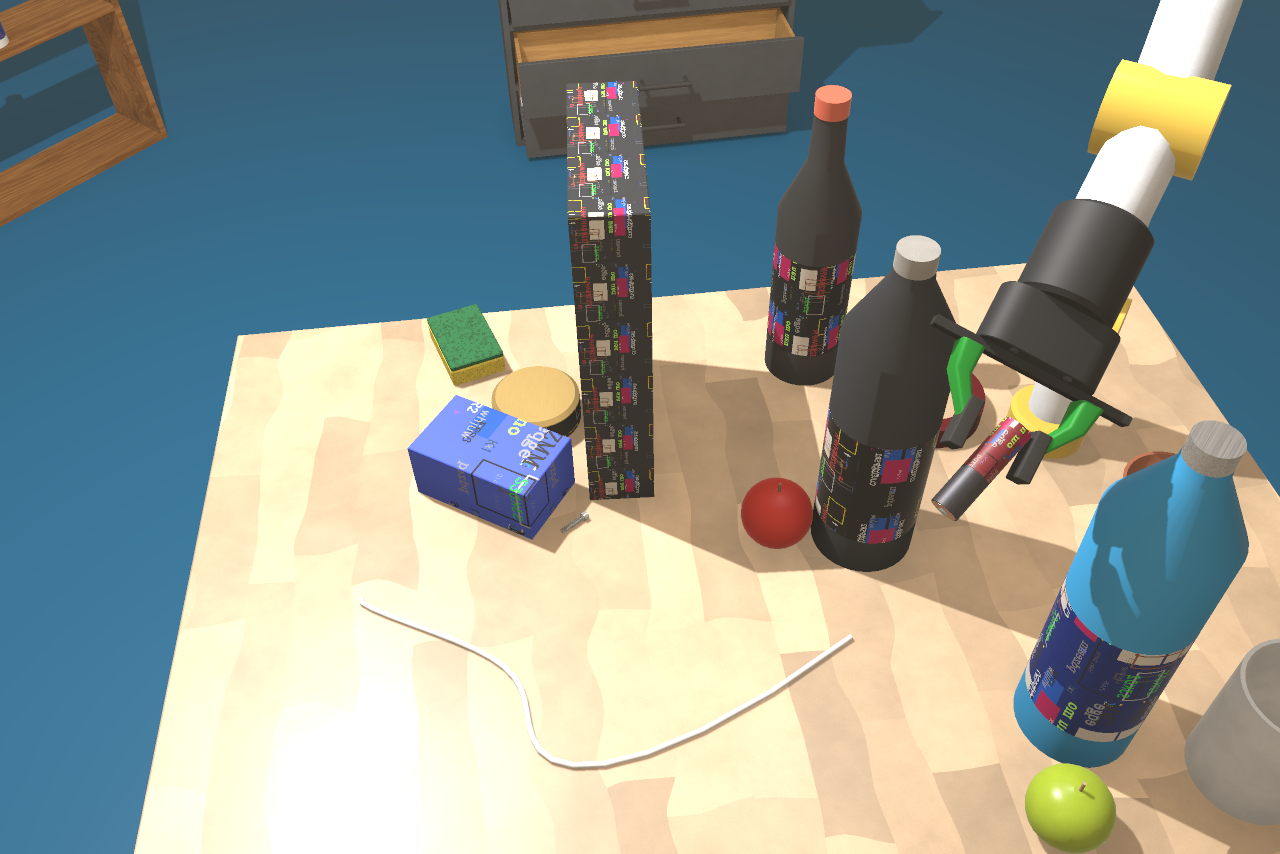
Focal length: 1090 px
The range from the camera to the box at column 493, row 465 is 95.2 cm.
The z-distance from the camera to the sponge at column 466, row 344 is 111.4 cm.
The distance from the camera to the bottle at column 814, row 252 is 98.2 cm.
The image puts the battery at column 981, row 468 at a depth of 61.4 cm.
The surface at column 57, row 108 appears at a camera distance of 269.5 cm.
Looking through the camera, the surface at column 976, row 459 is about 61.7 cm away.
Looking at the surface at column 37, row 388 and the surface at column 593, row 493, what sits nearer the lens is the surface at column 593, row 493.
